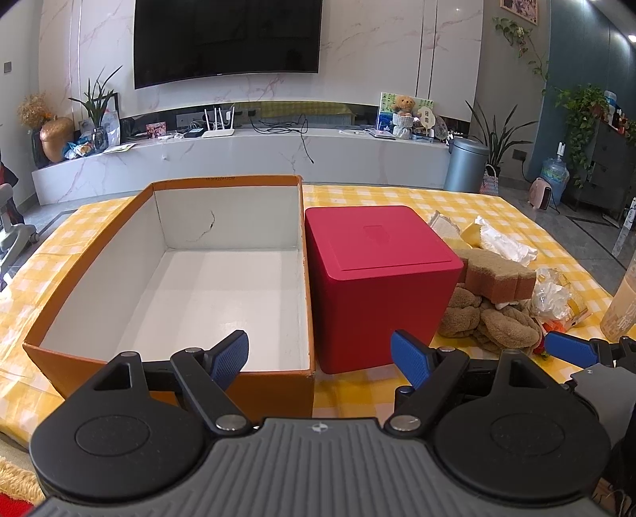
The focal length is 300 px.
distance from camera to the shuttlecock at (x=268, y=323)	Not found
pixel of the closed red bin	(x=378, y=286)
nearest pick (the point at (x=173, y=271), the point at (x=227, y=53))	The point at (x=173, y=271)
far object the point at (x=330, y=53) vs the open orange cardboard box at (x=167, y=223)	The point at (x=330, y=53)
